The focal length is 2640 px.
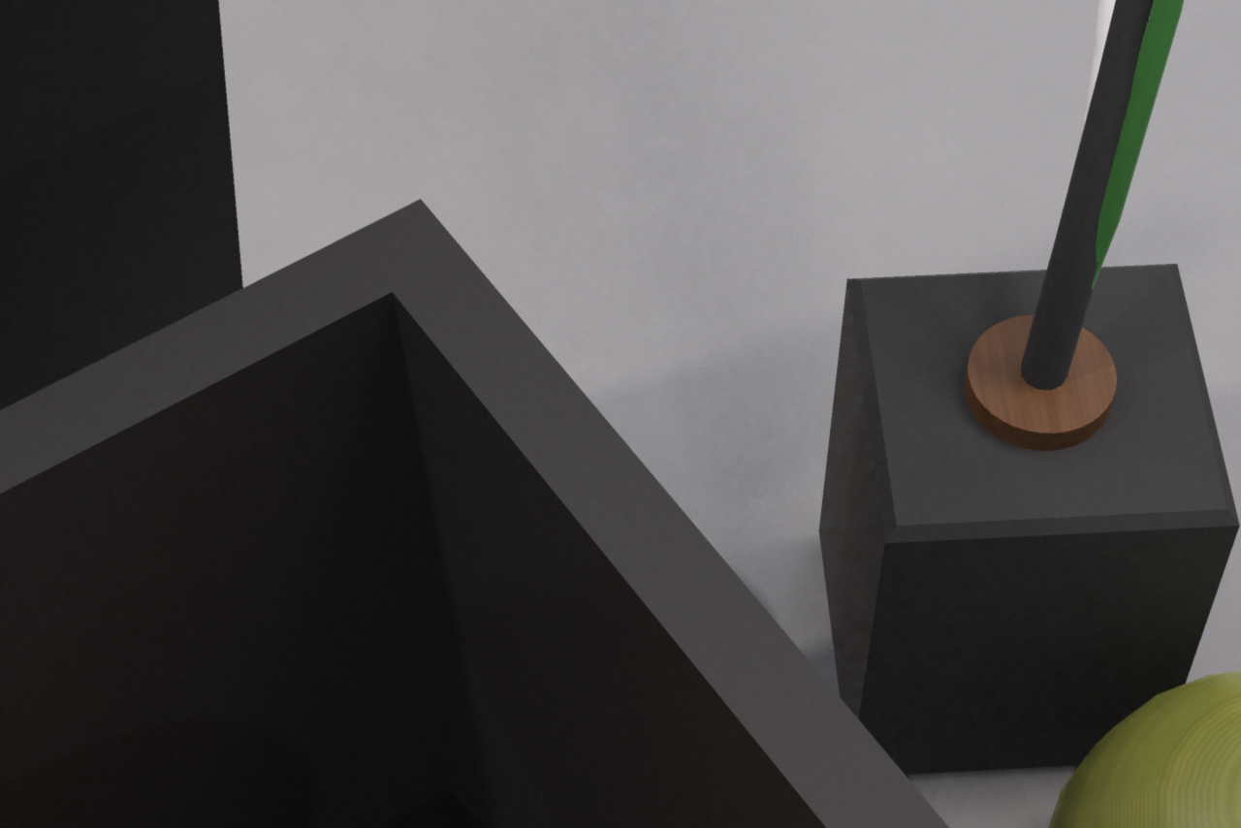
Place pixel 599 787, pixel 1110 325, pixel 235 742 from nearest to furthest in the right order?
1. pixel 599 787
2. pixel 235 742
3. pixel 1110 325

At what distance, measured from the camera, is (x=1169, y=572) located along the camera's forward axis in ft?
1.445

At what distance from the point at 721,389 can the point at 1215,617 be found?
0.361 feet

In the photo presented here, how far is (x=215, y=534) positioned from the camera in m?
0.360

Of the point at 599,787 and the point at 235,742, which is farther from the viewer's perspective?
the point at 235,742

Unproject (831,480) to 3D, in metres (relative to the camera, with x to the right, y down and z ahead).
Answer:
(0.040, 0.013, 0.499)

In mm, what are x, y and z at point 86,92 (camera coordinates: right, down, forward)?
(-76, -46, 378)

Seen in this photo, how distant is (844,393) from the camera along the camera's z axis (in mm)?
471

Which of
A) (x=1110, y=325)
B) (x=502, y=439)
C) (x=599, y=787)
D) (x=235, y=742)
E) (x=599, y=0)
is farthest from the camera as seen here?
(x=599, y=0)

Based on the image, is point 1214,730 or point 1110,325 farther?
point 1110,325

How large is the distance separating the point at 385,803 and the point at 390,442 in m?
0.098

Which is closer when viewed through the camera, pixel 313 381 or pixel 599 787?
pixel 313 381

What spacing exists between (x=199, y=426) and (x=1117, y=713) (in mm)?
206

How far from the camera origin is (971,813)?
0.490 m

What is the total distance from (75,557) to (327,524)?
42 mm

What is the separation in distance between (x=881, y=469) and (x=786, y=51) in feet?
0.633

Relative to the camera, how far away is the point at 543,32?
60.8cm

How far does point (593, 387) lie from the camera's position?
548mm

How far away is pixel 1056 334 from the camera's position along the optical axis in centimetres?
42.7

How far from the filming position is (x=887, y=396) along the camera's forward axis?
1.454ft

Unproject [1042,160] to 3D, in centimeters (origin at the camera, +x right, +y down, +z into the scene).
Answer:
(9.4, -5.6, 58.5)

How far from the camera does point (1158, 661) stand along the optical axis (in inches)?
18.28

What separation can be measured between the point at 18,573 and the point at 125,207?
0.278 feet
